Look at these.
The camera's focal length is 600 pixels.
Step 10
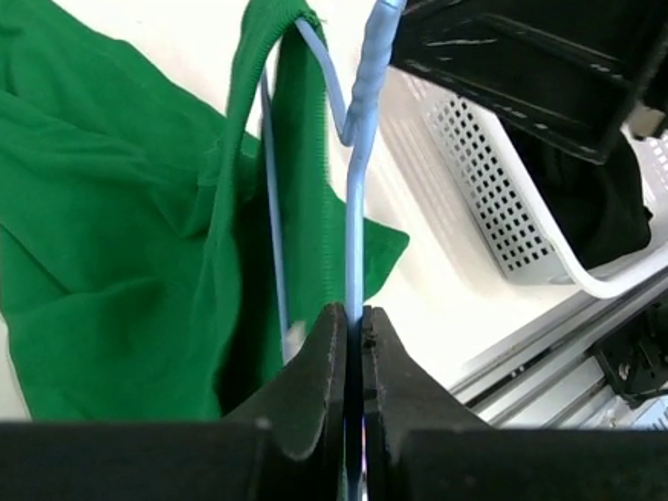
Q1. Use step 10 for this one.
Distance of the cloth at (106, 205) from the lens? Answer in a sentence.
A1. In camera coordinates, the cloth at (106, 205) has a depth of 39.7 cm.

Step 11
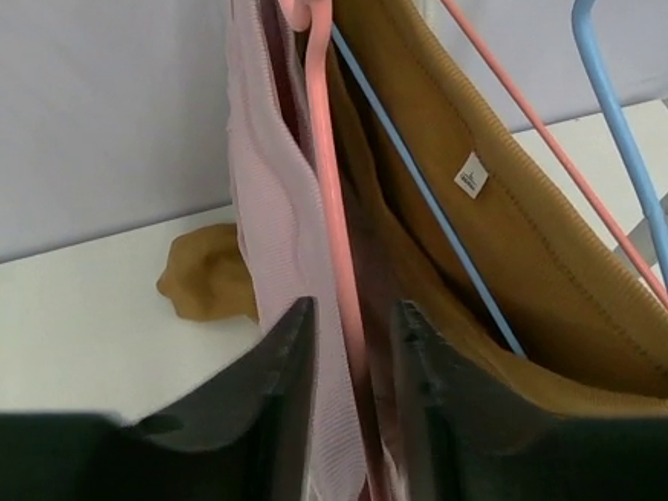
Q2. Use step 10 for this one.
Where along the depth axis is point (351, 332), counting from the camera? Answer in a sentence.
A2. The z-distance from the camera to point (351, 332) is 12.2 cm.

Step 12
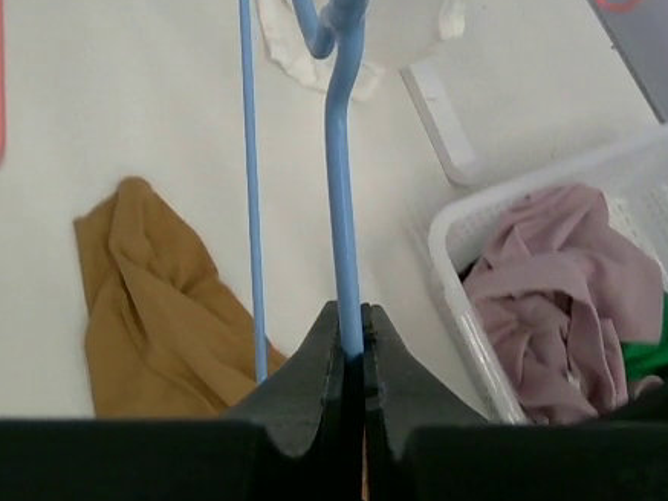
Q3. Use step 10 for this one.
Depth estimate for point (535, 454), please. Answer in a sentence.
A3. The depth at point (535, 454) is 3.2 cm.

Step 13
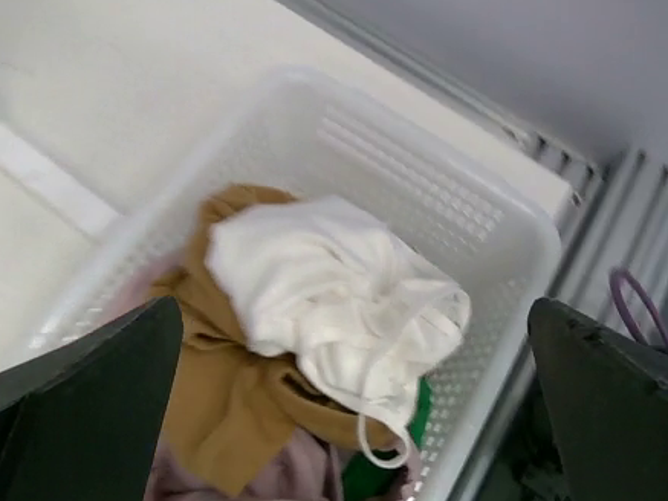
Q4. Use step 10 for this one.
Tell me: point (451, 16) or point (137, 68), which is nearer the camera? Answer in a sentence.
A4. In the comparison between point (451, 16) and point (137, 68), the closer to the camera is point (451, 16).

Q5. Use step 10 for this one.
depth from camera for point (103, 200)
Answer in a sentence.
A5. The estimated depth of point (103, 200) from the camera is 39.7 cm.

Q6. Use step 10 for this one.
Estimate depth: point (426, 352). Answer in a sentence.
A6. The range from the camera to point (426, 352) is 47.6 cm.

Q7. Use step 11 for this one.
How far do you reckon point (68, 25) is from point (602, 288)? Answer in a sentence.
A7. Measured in 3D, the distance from point (68, 25) to point (602, 288) is 33.1 cm.

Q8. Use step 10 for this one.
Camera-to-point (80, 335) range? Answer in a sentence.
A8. Measured from the camera, point (80, 335) is 36.3 cm away.

